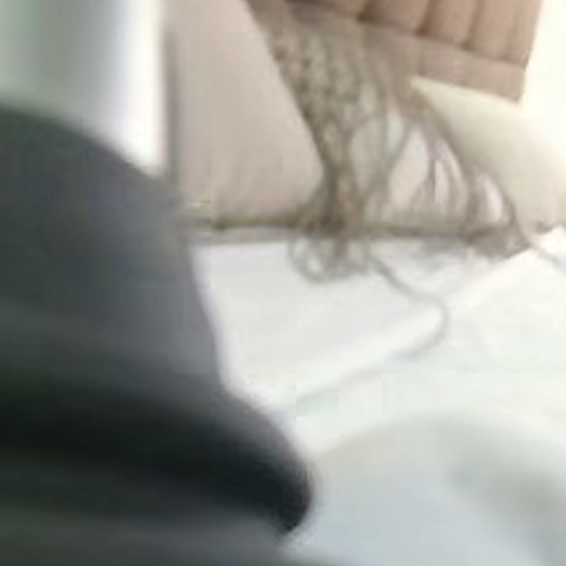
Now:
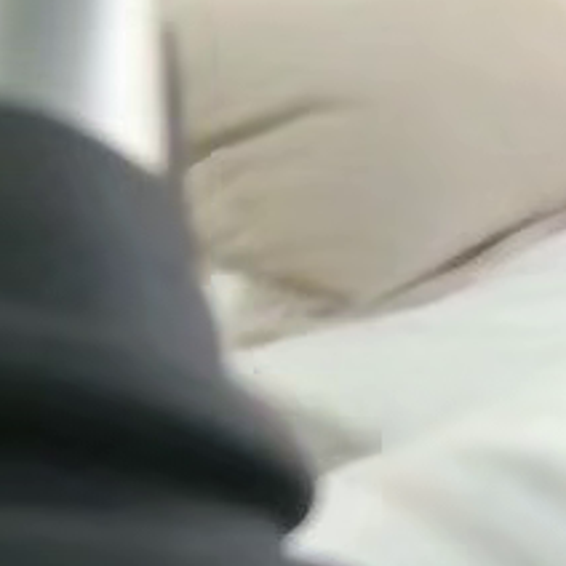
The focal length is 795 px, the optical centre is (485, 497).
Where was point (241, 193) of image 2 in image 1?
out of view
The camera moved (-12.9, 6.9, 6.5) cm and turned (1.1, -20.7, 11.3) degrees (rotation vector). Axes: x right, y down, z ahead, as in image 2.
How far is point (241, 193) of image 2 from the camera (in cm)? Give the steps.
In image 1: out of view, so can't triangulate
Depth ≈ 62.3 cm
